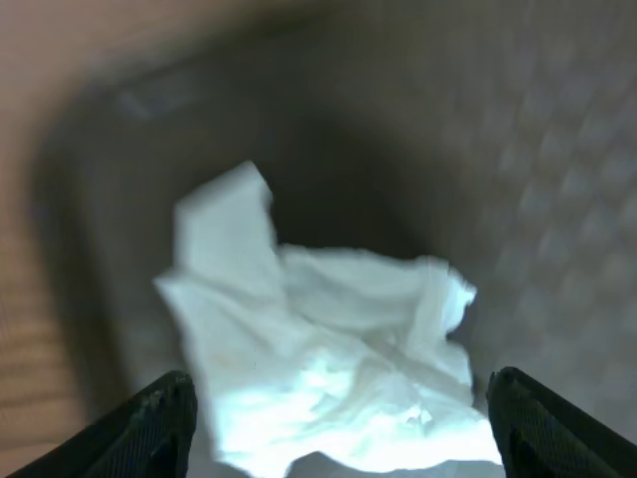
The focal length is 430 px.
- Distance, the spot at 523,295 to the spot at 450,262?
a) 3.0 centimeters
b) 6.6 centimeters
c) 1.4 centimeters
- a
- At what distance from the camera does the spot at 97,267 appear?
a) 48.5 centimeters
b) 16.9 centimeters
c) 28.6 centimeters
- b
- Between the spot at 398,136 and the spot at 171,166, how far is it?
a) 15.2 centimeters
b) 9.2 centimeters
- b
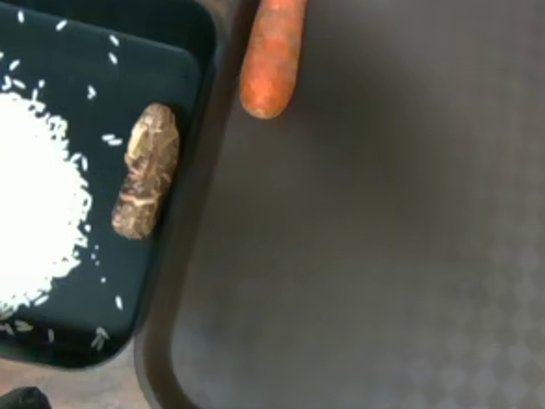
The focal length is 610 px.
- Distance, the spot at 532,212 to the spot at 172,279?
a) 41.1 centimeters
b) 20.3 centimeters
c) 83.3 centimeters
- b
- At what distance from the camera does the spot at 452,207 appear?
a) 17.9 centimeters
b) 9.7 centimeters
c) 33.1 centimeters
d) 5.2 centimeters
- c
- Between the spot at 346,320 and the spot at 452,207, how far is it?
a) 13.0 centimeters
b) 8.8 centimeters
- b
